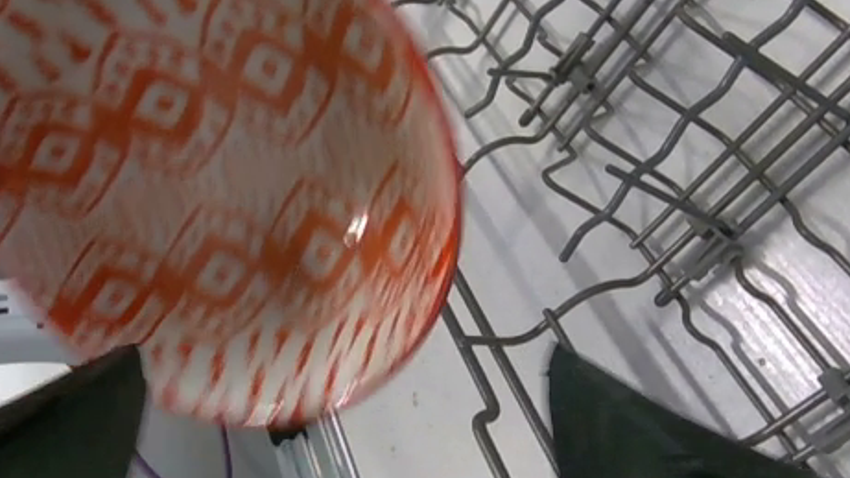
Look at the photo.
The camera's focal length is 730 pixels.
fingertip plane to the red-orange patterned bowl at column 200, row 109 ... 5.9 centimeters
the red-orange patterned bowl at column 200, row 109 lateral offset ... left: 3.5 centimeters
